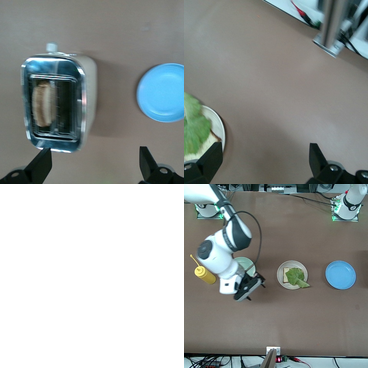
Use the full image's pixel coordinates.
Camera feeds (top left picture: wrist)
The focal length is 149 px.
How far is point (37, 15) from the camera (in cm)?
47.6
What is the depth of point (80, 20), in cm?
47.0
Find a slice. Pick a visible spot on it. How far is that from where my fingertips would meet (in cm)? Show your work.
Where the fingertips would meet: pixel (96, 149), depth ≈ 16.4 cm
Slice: pixel (43, 104), depth ≈ 31.4 cm
Forward = object depth - fingertip depth = 31.4 - 16.4 = 15.0 cm
Right of the fingertips ≈ -12.1 cm
Down from the fingertips ≈ -3.9 cm
Total distance = √(forward² + right² + down²) = √(15.0² + (-12.1)² + (-3.9)²) = 19.7 cm
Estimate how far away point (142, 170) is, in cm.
13.7
